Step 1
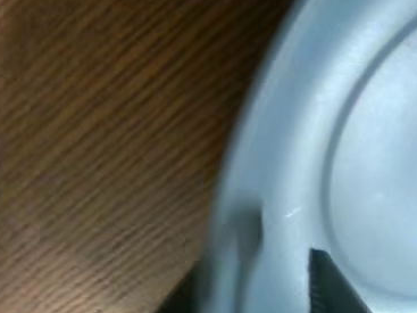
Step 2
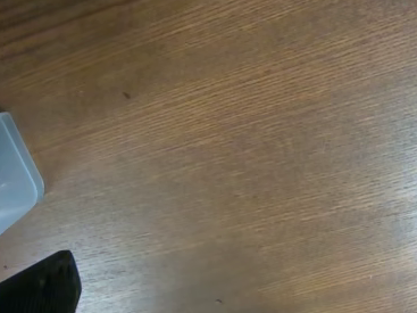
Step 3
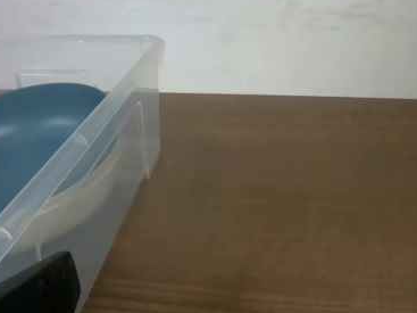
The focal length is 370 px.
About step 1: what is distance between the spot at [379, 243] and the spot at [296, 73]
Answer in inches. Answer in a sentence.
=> The real-world distance between the spot at [379, 243] and the spot at [296, 73] is approximately 2.4 in.
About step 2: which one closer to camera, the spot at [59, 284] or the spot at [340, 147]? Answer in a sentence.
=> Between the spot at [59, 284] and the spot at [340, 147], the one more in the foreground is the spot at [59, 284].
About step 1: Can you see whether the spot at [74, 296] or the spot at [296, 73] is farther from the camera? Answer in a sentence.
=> From the camera's viewpoint, the farther of the spot at [74, 296] and the spot at [296, 73] is the spot at [74, 296].
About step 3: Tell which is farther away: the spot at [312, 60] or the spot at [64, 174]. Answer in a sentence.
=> Measured from the camera, the farther of the spot at [312, 60] and the spot at [64, 174] is the spot at [312, 60].
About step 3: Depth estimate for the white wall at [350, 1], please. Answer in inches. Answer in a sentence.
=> The depth at the white wall at [350, 1] is 20.0 in.
